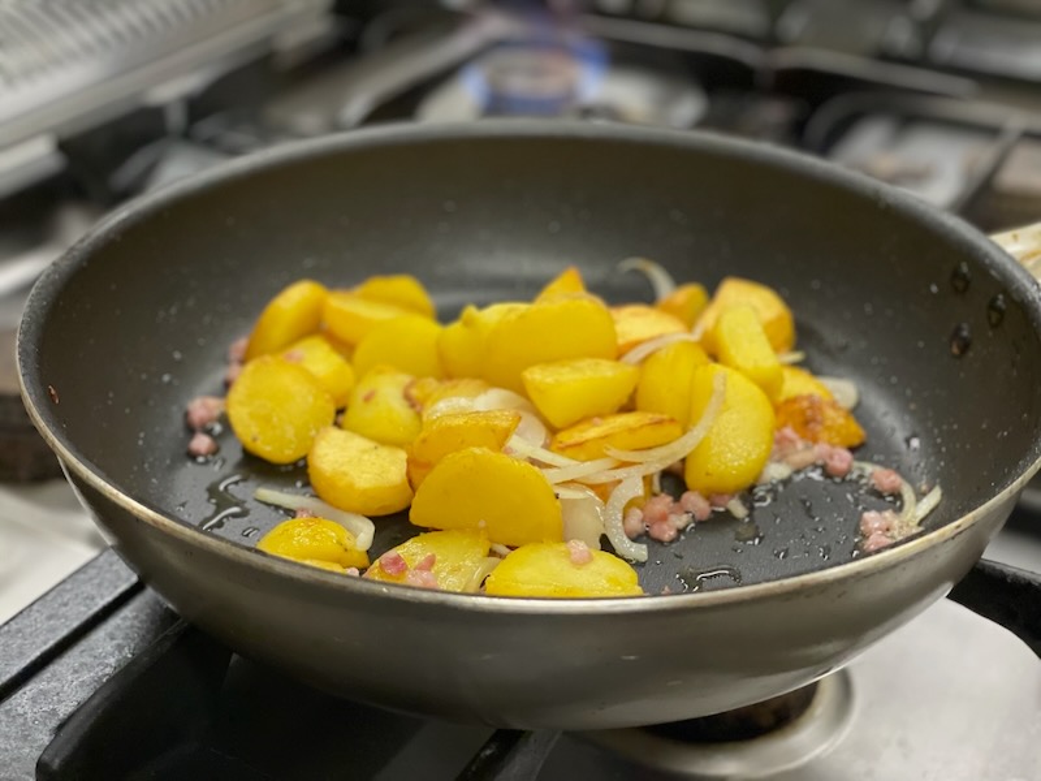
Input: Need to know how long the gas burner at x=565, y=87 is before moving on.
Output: 13.7 centimeters.
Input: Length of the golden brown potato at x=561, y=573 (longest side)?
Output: 3.9 centimeters.
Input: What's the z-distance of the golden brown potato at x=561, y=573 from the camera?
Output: 45.8 centimeters.
